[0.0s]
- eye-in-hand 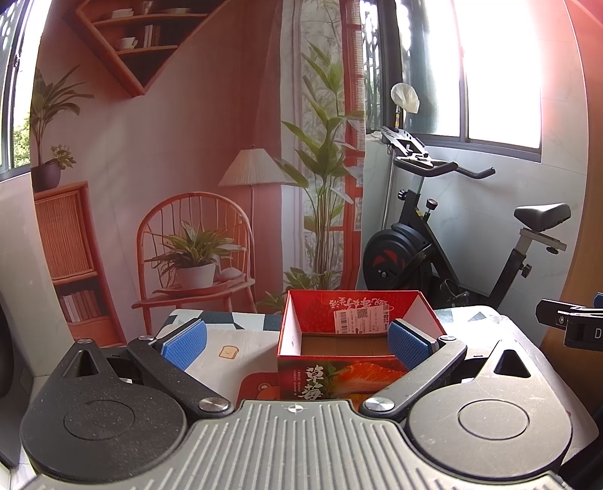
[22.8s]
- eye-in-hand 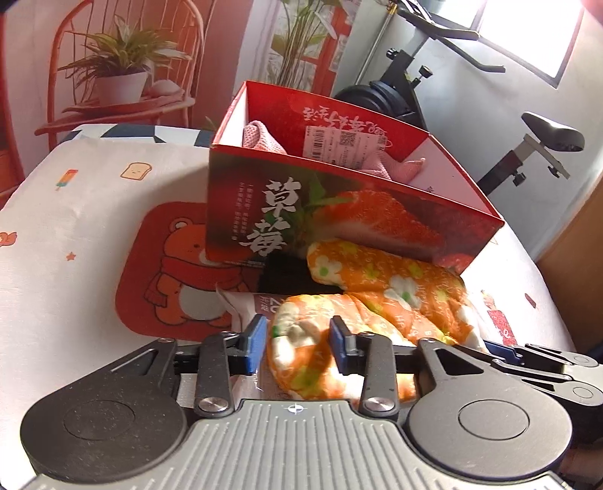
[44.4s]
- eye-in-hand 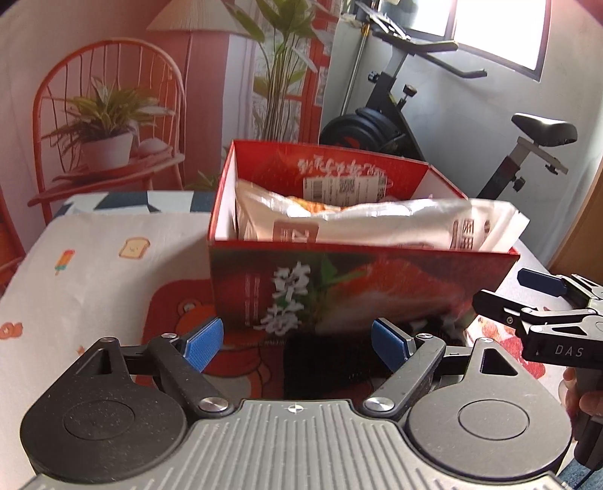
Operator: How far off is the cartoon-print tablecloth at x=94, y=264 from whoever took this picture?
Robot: 31.4 cm
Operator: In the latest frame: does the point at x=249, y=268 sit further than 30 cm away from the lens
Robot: no
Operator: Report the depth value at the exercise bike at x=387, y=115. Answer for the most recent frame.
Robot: 100.6 cm
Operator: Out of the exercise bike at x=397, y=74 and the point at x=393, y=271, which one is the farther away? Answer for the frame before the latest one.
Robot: the exercise bike at x=397, y=74
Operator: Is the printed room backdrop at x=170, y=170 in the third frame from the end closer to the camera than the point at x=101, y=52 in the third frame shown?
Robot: no
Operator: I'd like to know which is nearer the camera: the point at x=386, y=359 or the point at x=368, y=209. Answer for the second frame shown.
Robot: the point at x=386, y=359
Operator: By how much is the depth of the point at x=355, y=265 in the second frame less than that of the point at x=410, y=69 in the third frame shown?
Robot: 83.4 cm
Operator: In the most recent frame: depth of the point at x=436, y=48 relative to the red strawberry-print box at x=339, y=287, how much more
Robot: 35.6 cm
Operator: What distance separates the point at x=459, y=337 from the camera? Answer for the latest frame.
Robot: 29.3 cm
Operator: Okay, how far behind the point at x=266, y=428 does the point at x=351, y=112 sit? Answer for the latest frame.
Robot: 130.4 cm
